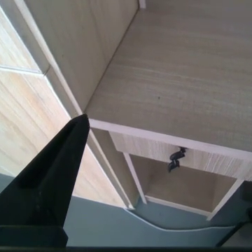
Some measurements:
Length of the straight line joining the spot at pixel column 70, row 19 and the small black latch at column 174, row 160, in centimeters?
27.2 cm.
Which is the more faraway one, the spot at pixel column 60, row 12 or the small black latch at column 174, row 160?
The small black latch at column 174, row 160.
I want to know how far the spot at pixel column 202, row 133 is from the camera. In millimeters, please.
346 mm.
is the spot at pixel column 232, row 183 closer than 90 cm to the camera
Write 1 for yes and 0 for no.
1
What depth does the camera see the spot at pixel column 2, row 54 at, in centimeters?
29.4 cm.
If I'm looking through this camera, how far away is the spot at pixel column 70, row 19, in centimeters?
31.5 cm.
